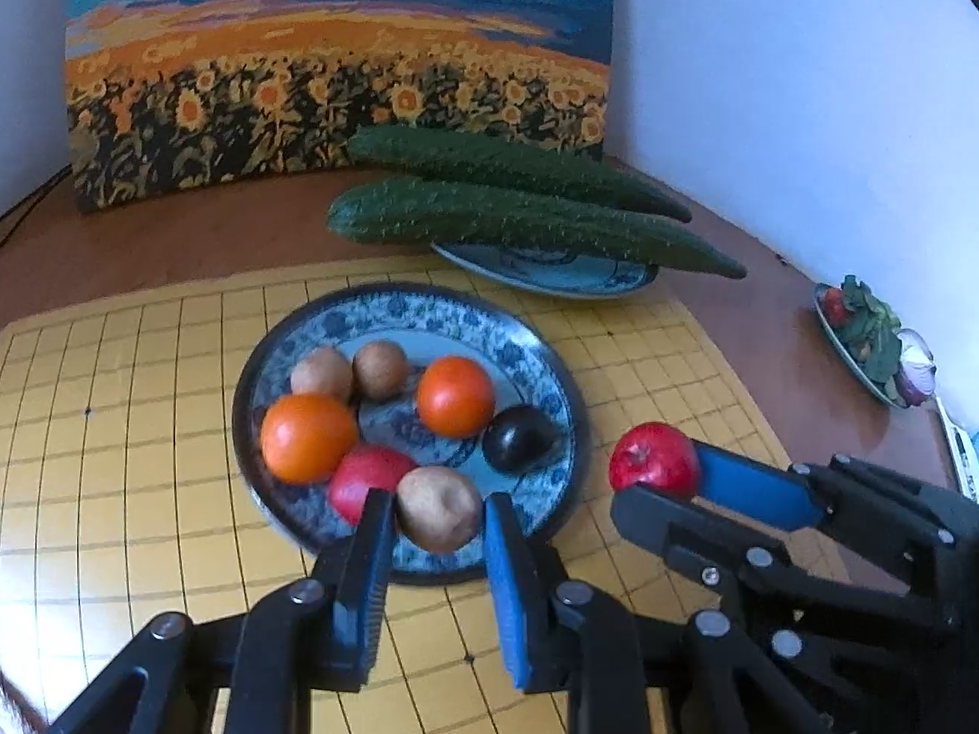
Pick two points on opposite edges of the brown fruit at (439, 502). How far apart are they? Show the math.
Actual size ≈ 2.3 cm
Opposite edges: (439, 466), (439, 553)
Size in pixels = 553 − 466 = 87 px
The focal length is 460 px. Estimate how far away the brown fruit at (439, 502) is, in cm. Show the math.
Depth = focal length × actual size / size in pixels = 460 × 2.3 / 87 = 12.2 cm
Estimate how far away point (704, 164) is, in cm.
42.4
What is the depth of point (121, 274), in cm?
23.5
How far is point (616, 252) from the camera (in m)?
0.248
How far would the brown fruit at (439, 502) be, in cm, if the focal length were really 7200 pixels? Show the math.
Depth = focal length × actual size / size in pixels = 7200 × 2.3 / 87 = 190.3 cm
